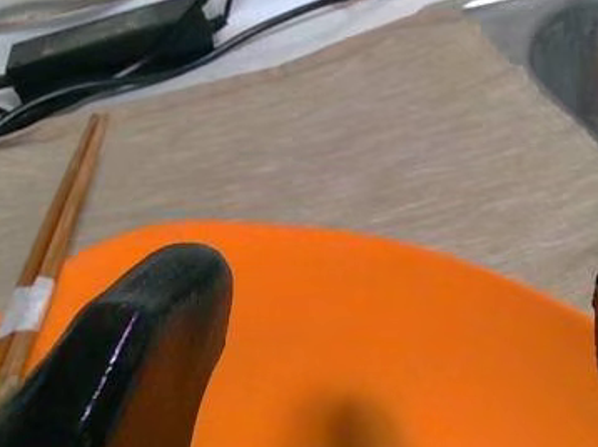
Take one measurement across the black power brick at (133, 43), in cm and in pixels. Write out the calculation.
Real size ≈ 13.6 cm
Endpoints: (10, 79), (209, 22)
Apparent size = sqrt((209 - 10)^2 + (79 - 22)^2) = 207 px
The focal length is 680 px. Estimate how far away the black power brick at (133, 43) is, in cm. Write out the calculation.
Distance from the camera = focal length * real size / apparent size = 680 * 13.6 / 207 = 44.7 cm
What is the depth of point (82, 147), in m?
0.325
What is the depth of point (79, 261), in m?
0.267
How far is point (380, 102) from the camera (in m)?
0.363
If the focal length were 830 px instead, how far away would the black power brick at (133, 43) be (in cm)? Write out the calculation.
Distance from the camera = focal length * real size / apparent size = 830 * 13.6 / 207 = 54.5 cm
